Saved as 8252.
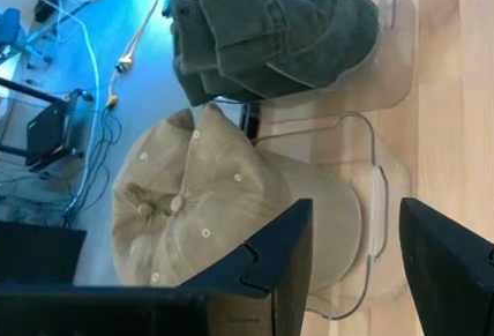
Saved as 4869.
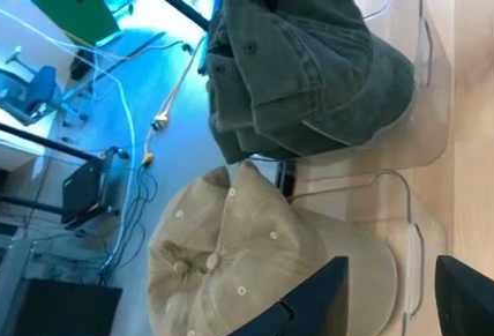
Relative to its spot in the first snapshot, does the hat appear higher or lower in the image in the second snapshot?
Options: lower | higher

lower

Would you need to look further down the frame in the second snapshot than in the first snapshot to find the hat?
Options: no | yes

yes

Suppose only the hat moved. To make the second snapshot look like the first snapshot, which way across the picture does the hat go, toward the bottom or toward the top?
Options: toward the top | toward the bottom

toward the top

